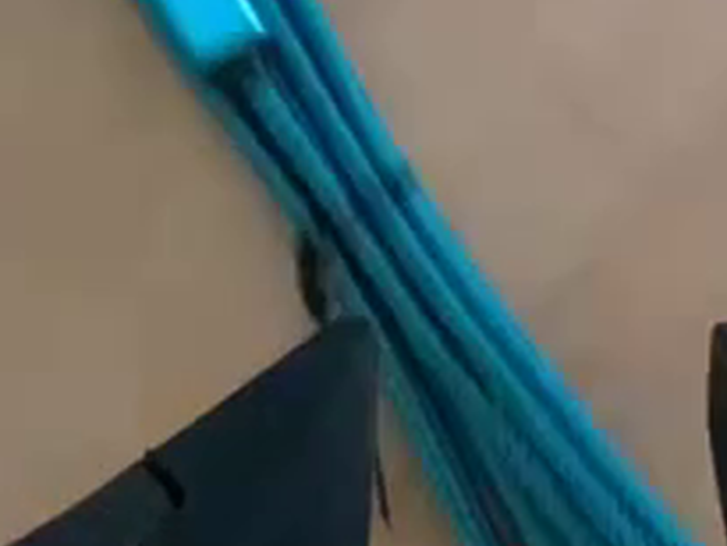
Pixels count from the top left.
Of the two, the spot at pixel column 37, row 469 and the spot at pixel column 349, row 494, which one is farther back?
the spot at pixel column 37, row 469
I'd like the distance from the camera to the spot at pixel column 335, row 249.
roughly 160 mm
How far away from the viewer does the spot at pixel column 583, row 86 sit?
roughly 167 mm
